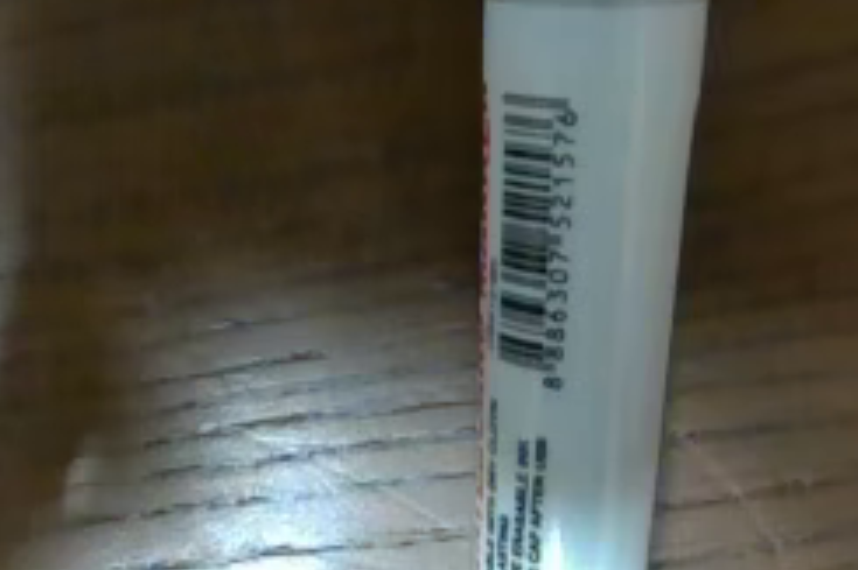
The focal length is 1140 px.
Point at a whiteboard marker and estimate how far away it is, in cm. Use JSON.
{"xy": [597, 5], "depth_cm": 7.7}
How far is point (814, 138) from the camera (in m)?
0.09
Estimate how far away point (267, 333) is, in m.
0.10
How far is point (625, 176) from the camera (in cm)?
8.0
